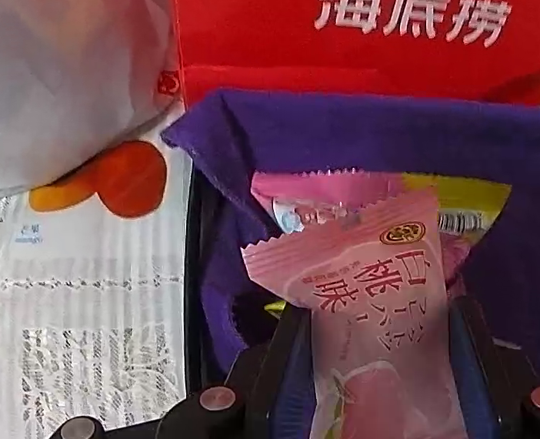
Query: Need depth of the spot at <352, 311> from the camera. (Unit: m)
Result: 0.123
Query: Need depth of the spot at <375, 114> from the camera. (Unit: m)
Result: 0.242
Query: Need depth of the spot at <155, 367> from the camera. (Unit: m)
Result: 0.203
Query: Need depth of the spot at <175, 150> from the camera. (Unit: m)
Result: 0.263
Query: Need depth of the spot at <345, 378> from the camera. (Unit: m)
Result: 0.121
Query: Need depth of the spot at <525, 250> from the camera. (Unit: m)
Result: 0.232
